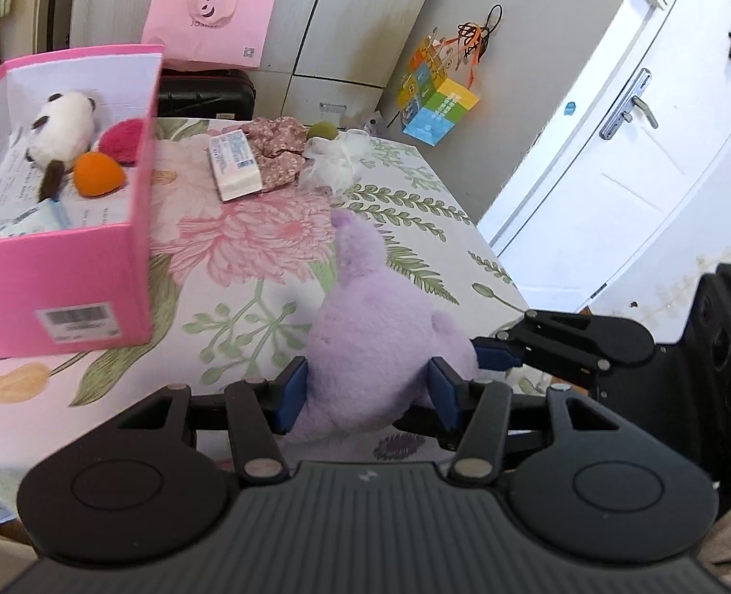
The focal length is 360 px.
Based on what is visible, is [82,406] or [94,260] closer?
[94,260]

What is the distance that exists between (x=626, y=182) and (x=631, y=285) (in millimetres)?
687

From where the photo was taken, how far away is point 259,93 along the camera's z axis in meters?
0.954

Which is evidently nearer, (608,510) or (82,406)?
(608,510)

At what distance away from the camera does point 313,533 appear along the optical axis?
0.044m

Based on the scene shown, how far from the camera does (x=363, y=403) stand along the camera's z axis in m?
0.130

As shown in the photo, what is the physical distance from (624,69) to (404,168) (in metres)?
0.585

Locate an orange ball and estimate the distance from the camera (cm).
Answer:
(98,174), 23.3 cm

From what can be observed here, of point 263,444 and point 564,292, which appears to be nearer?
point 263,444

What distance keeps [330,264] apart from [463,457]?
264 mm

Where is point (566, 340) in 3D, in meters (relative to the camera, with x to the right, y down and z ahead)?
(0.120, 0.027, 0.190)

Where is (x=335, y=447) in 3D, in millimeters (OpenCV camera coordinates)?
(-19, 98, 218)

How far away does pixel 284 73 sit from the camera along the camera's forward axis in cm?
92.8

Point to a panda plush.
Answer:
(64,128)

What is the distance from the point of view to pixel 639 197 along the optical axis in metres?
0.886

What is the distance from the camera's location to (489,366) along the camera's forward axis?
0.658ft

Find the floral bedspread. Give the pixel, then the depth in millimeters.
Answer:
(247, 253), 288 millimeters

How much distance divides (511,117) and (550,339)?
69.0 cm

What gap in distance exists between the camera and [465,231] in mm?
441

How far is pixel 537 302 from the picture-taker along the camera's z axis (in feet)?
4.243
